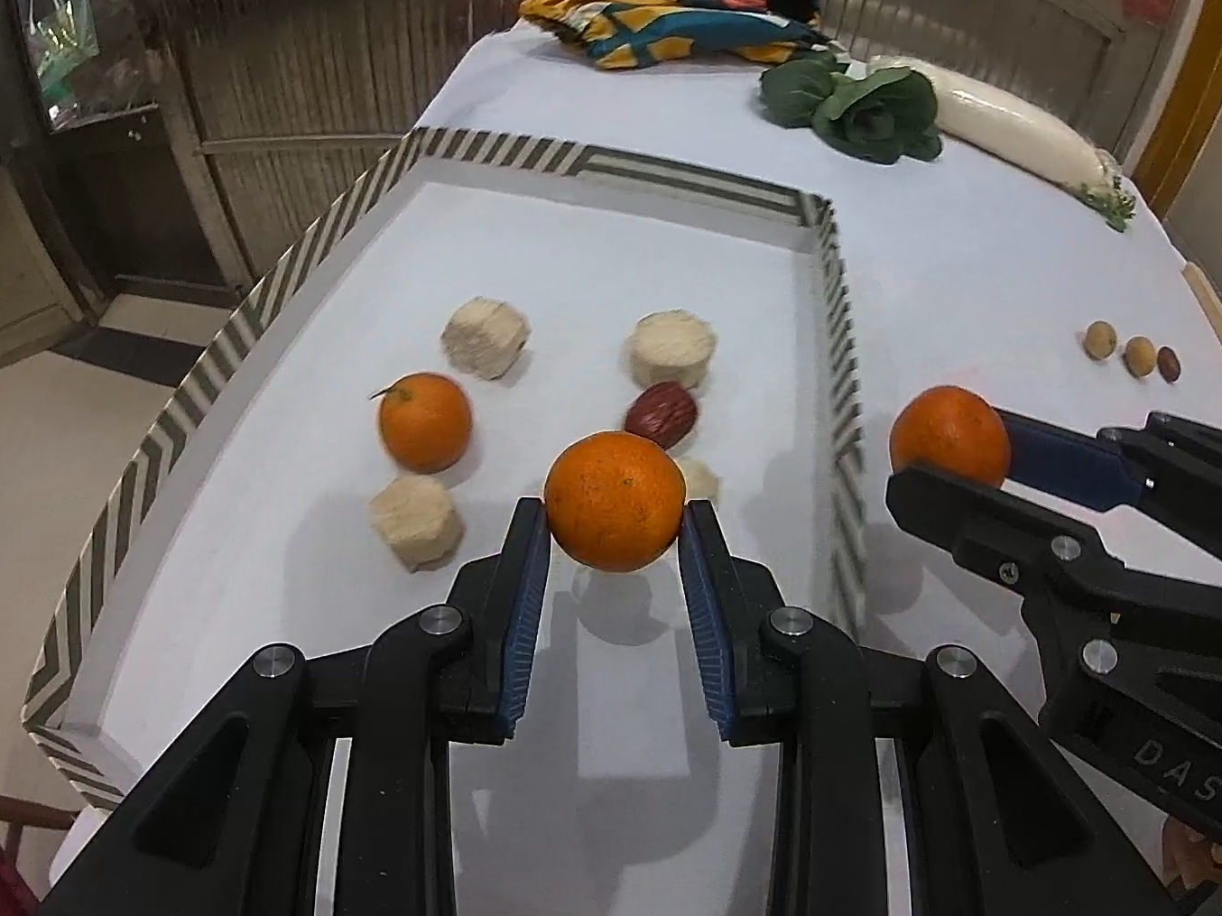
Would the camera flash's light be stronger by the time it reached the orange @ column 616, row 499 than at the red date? yes
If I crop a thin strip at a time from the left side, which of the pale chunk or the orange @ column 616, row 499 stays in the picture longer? the orange
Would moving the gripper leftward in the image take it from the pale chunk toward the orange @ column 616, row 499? no
